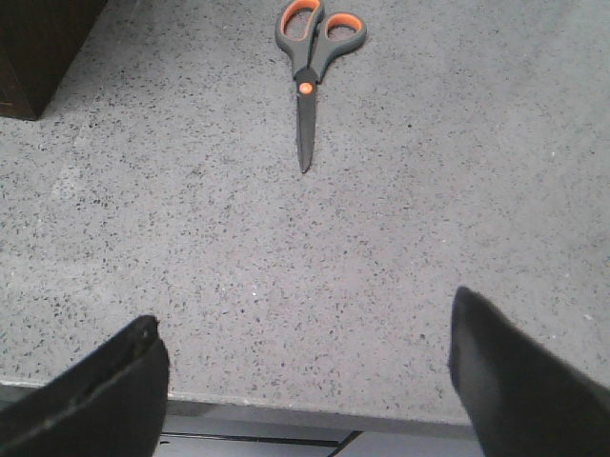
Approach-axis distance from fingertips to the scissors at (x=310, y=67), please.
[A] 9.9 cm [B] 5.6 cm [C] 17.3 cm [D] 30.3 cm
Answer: [D] 30.3 cm
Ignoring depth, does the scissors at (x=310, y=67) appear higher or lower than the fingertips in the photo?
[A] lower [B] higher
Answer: [B] higher
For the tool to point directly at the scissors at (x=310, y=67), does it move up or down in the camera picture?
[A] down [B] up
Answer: [B] up
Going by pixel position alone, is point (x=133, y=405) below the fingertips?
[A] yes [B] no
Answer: [A] yes
